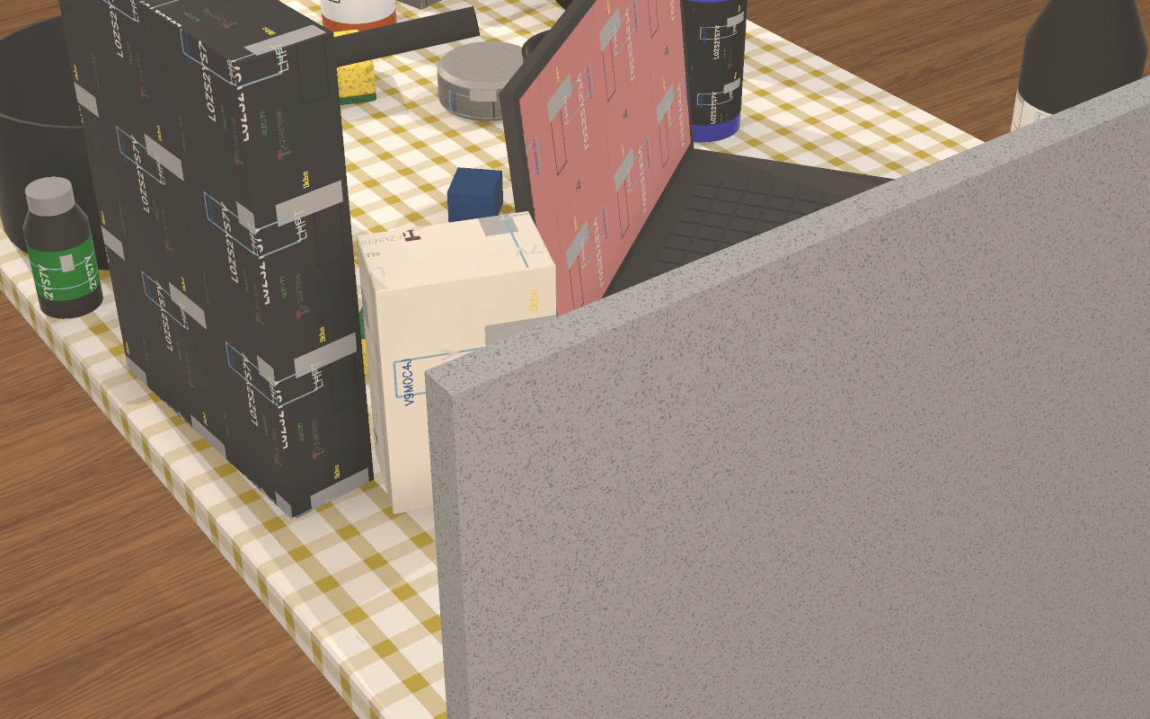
> From this vantage point, how far off is the spot at (30,242)?
1.151m.
> Find the depth of the spot at (165,491).
2.155m.
> I want to know how far the bottle @ (60,250) is from the camera.
1.151m.
> Is the box @ (230,229) nearer the camera than the can @ (477,78) is? True or false?
True.
